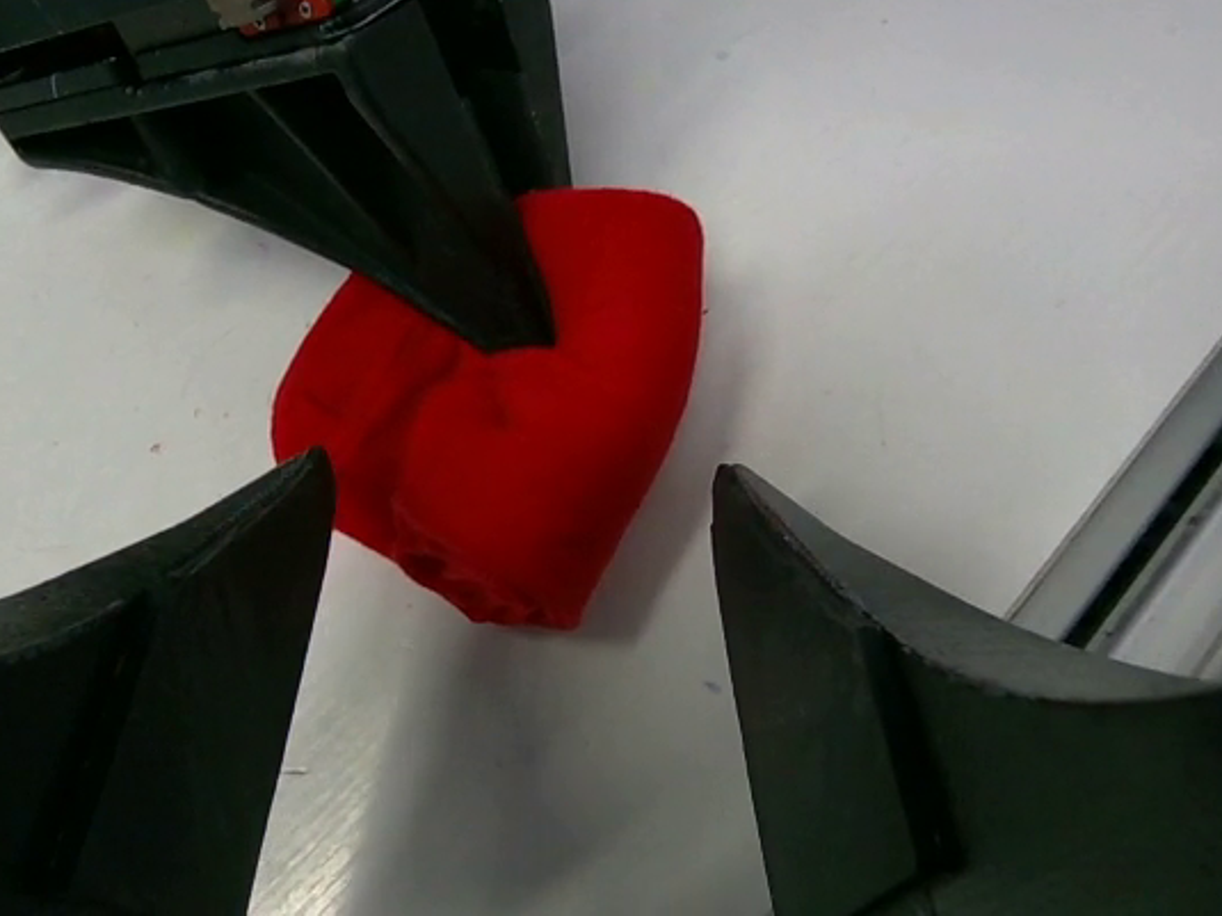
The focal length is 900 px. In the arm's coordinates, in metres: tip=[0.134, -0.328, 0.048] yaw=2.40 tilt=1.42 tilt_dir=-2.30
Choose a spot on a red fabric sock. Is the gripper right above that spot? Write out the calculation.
Red fabric sock: pixel (496, 471)
Going straight down, the gripper lands at: (526, 496)
Gap right in the image ≈ -0.005 m
Gap up in the image ≈ 0.004 m
Image right, in the arm's axes = (cos(yaw), sin(yaw)) = (cos(2.40), sin(2.40)) = (-0.737, 0.675)
Image up, in the arm's axes = (-sin(yaw), cos(yaw)) = (-0.675, -0.737)
Move = gap right × image right + gap up × image up = -0.005 × (-0.737, 0.675) + 0.004 × (-0.675, -0.737) = (0.001, -0.006) m
New position = tip + move = (0.134, -0.328) + (0.001, -0.006) = (0.135, -0.334) m
Distance to move = √(0.001² + (-0.006)²) = 0.006 m
Lined up (within 0.02 m)? 0.006 < 0.02, so yes
